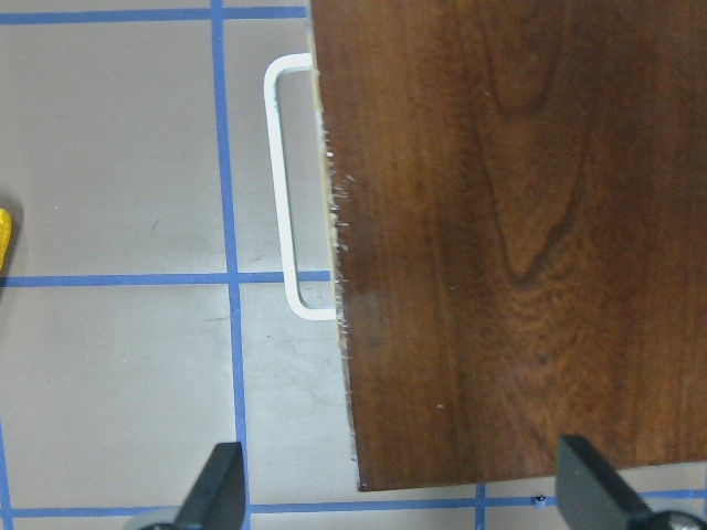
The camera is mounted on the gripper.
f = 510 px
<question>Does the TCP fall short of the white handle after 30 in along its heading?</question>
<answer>No</answer>
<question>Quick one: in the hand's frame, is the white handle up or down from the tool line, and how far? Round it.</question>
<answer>In the end effector frame, the vertical misalignment between the approach axis and the white handle is 8 in up.</answer>
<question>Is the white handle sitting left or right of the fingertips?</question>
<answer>In this image, the white handle sits on the gripper's left.</answer>
